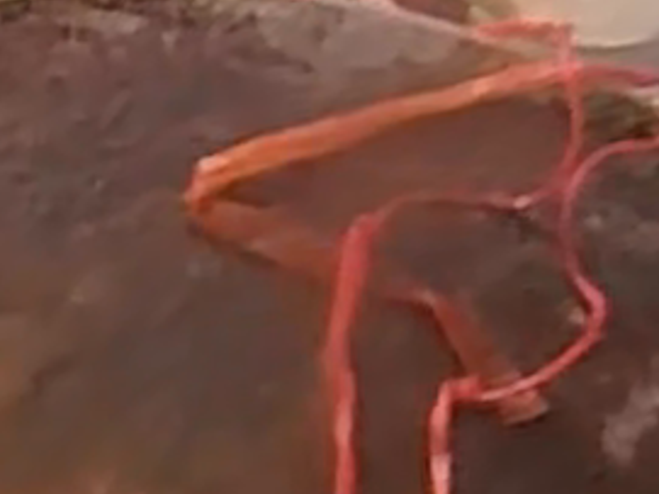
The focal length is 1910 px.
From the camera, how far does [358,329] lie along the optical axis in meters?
0.437

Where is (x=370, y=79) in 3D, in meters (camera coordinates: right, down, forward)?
(0.010, -0.041, 0.474)

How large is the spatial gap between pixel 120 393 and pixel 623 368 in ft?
0.378

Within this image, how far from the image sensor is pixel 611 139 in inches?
18.28

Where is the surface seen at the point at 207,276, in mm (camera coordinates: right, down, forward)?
(-29, 7, 448)

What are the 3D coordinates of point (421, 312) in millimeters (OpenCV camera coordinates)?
(21, 15, 442)

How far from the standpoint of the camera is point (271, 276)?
17.60 inches

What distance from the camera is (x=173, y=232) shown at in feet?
1.489

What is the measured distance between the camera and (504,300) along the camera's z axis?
0.446 m

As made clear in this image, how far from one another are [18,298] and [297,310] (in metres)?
0.067

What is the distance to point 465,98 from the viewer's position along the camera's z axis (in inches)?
18.40

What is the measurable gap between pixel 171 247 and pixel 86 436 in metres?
0.051

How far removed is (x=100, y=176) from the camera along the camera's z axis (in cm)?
46.3

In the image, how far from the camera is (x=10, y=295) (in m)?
0.448

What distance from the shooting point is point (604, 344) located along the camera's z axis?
44.3cm
